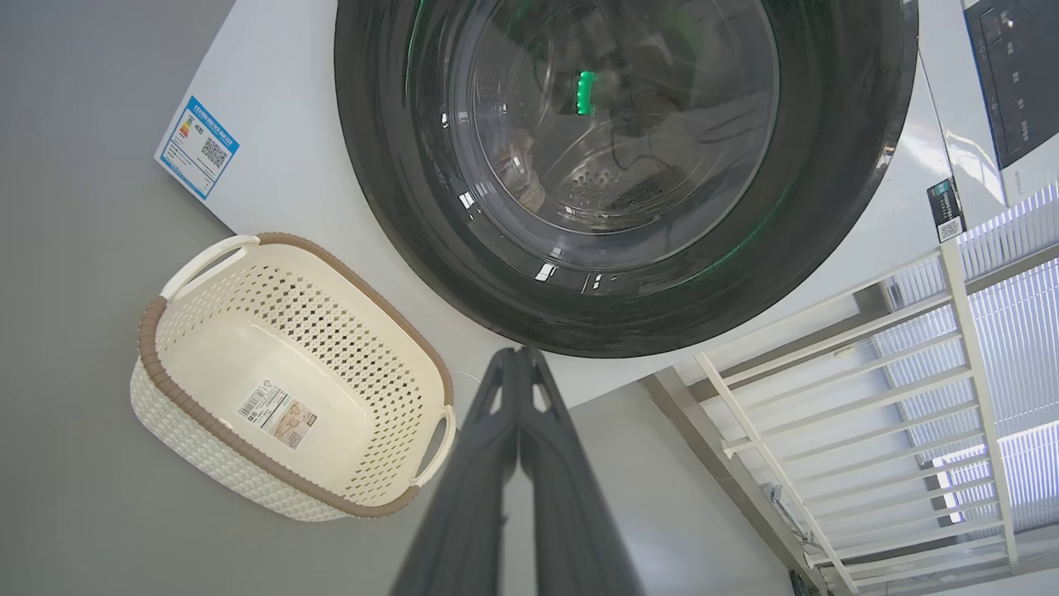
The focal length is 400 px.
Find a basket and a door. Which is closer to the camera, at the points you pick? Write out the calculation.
Basket: pixel (289, 377), depth ≈ 47.4 cm
Door: pixel (827, 208), depth ≈ 32.6 cm
Compare the depths: 32.6 < 47.4
Closer to the camera: door
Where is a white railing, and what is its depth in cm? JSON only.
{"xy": [827, 414], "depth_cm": 149.9}
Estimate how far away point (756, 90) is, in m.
0.319
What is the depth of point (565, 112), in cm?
37.6
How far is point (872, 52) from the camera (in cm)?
26.9
